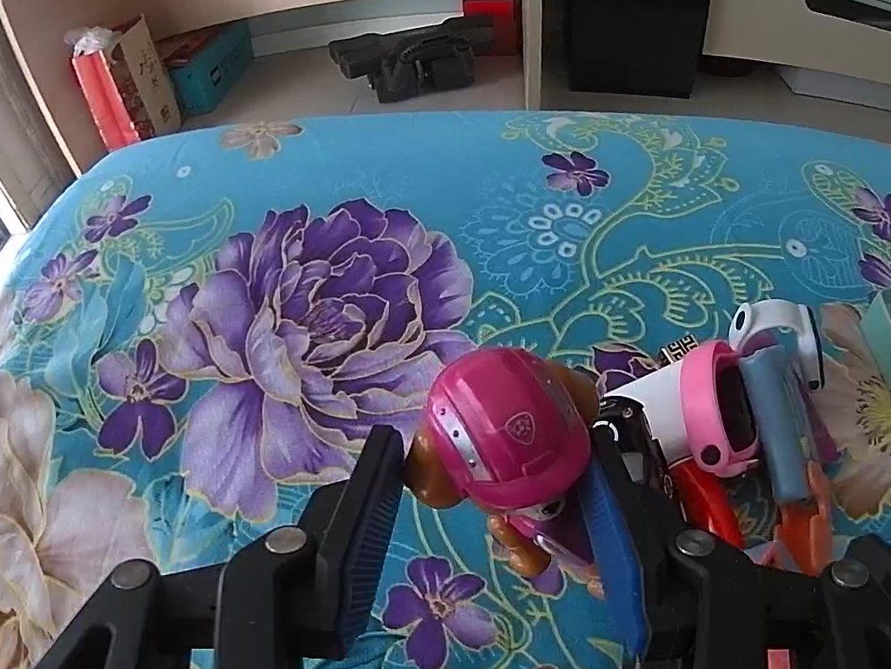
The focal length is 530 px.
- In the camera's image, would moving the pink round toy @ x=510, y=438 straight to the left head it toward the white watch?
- no
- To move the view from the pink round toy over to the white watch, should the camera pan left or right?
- right
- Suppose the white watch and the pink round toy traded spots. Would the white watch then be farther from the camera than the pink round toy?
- no
